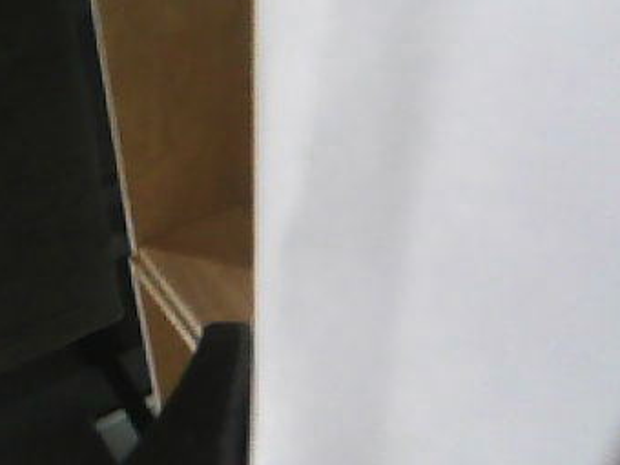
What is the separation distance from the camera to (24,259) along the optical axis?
1361mm

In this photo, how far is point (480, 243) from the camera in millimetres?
84

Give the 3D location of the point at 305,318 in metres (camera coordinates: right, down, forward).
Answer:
(-0.001, 0.009, 0.097)

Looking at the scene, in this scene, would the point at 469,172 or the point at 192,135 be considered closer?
the point at 469,172

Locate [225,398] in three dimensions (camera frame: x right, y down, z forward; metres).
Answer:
(-0.009, 0.017, 0.096)

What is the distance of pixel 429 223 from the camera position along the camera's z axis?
0.086 metres

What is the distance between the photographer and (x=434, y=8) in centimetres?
8.1

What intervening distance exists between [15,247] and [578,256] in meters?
1.349

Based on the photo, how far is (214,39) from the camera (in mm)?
669

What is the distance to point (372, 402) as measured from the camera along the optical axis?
9.3 centimetres

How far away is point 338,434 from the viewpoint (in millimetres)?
95

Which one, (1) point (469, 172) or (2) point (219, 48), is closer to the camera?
(1) point (469, 172)

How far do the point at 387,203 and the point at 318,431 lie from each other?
2.5cm

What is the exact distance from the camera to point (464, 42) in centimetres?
8.0

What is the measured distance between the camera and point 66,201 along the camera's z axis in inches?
51.50

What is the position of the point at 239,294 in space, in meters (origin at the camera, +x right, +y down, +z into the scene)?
(-0.049, 0.043, 0.637)

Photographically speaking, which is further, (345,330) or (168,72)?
(168,72)

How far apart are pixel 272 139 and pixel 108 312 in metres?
1.353

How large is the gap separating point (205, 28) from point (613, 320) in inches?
23.65

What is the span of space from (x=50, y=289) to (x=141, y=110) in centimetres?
77.7
